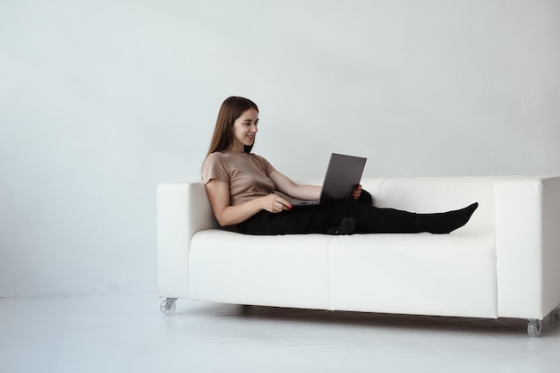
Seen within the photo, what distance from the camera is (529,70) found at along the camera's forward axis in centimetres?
411

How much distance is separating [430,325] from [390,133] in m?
1.49

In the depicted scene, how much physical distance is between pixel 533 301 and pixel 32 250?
2.91m

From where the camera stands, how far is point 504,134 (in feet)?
13.5

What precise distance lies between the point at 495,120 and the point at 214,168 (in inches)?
69.9

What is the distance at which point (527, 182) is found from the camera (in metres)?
2.65

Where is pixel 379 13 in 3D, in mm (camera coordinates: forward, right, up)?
(4164, 603, 1043)

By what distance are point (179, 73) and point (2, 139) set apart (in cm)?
114

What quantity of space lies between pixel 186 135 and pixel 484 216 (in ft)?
6.09

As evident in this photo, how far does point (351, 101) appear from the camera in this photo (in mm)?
4180

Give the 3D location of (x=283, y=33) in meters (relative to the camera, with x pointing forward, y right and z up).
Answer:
(4.22, 0.02, 0.94)

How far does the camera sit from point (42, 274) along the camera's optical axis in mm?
4176

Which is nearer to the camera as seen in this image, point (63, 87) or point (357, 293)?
point (357, 293)

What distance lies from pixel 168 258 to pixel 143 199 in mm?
987

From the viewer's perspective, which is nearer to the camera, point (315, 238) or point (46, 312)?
point (315, 238)

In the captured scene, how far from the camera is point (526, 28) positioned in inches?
162

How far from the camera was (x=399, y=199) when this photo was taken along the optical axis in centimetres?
349

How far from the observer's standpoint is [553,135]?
4109 mm

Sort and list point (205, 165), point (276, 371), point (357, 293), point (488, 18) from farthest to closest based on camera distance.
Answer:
1. point (488, 18)
2. point (205, 165)
3. point (357, 293)
4. point (276, 371)

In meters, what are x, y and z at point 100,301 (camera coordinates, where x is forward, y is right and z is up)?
(3.91, -1.02, -0.65)

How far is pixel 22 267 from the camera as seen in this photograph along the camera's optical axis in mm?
4160

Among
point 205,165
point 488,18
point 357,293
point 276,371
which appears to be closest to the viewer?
point 276,371
